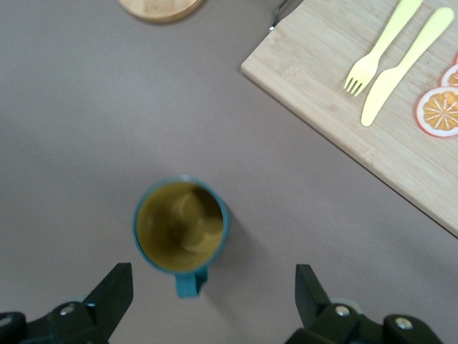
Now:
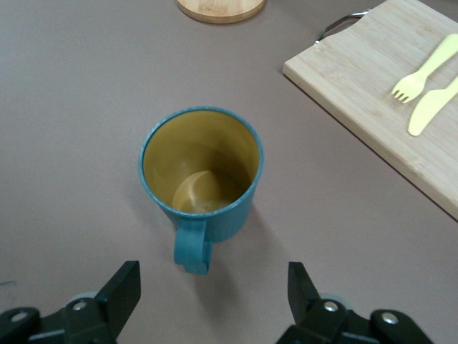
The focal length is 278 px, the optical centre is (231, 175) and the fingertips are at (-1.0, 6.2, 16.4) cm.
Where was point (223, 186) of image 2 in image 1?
[206, 205]
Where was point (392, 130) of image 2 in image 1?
[346, 123]
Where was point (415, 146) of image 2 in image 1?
[367, 136]
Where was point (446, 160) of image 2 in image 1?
[394, 145]
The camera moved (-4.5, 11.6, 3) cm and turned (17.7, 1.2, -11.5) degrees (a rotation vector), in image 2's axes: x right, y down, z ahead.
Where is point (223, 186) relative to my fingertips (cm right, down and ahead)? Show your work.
Same point in image 1: (206, 205)
Lens distortion: small
With the camera's turn undone = (206, 205) rotated by (-17.7, -1.2, 11.5) degrees = (183, 291)
Disparity in y = 291 - 186 = 105 px
Pixels from centre = 291 - 175 = 116 px
Depth = (focal length * move down - pixels from centre * move ahead) / disparity = (278 * 11.6 - 116 * 3) / 105 = (3224.8 - 348) / 105 = 2876.8 / 105 = 27.4 cm
Right of the camera = (x - centre x) * depth / focal length = (223 - 231) * 27.4 / 278 = -0.8 cm
Down from the camera = (y - centre y) * depth / focal length = (186 - 175) * 27.4 / 278 = 1.1 cm
Offset = (right, down, depth) - fingertips = (-0.8, 1.1, 27.4) - (-1.0, 6.2, 16.4) = (0.2, -5.1, 11.0) cm
If I closed now, would that point be between the fingertips? no
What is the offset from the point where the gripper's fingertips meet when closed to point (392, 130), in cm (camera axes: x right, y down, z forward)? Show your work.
Same point in image 1: (346, 123)
Lens distortion: small
With the camera's turn undone = (346, 123) rotated by (-17.7, -1.2, 11.5) degrees = (339, 232)
Disparity in y = 232 - 130 = 102 px
Pixels from centre = 232 - 175 = 57 px
Depth = (focal length * move down - pixels from centre * move ahead) / disparity = (278 * 11.6 - 57 * 3) / 102 = (3224.8 - 171) / 102 = 3053.8 / 102 = 29.9 cm
Right of the camera: about 17.5 cm
Down from the camera: about -4.9 cm
Offset = (right, down, depth) - fingertips = (17.5, -4.9, 29.9) - (-1.0, 6.2, 16.4) = (18.5, -11.1, 13.5) cm
If I closed now, would that point be between the fingertips? no
